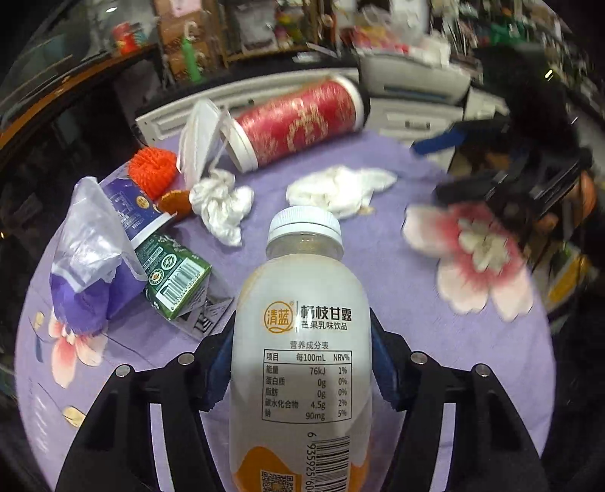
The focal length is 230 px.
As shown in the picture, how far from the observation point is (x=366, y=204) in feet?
0.66

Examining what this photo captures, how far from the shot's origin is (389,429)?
102mm

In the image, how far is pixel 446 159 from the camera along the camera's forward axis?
79.9 centimetres

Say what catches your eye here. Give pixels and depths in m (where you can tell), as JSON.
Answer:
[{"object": "flattened white tissue", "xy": [340, 189], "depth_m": 0.196}, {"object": "purple carton", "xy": [129, 212], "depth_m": 0.141}, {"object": "clear plastic lid", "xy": [199, 144]}, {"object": "purple cloth", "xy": [397, 288], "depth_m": 0.155}, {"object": "plastic bag", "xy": [87, 242]}, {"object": "green carton", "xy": [174, 276], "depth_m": 0.119}]

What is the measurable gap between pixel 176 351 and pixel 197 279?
69mm

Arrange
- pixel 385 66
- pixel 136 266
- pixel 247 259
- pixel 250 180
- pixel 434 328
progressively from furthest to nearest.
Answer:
pixel 385 66
pixel 250 180
pixel 247 259
pixel 434 328
pixel 136 266

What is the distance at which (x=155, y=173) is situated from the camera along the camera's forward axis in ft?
0.74

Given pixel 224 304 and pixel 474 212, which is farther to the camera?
pixel 474 212

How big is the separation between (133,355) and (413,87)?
0.90m

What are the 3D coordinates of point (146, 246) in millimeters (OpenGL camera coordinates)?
(-108, 5, -133)

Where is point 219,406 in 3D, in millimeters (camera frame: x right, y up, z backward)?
(-54, -97, -118)

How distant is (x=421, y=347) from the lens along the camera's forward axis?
12.9 cm

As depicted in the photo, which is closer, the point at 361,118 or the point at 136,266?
the point at 136,266

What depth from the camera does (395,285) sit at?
0.16m

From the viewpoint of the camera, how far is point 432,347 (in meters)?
0.13

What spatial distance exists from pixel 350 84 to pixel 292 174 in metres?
0.13

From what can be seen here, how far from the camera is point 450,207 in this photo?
195 millimetres

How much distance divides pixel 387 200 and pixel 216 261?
0.531ft
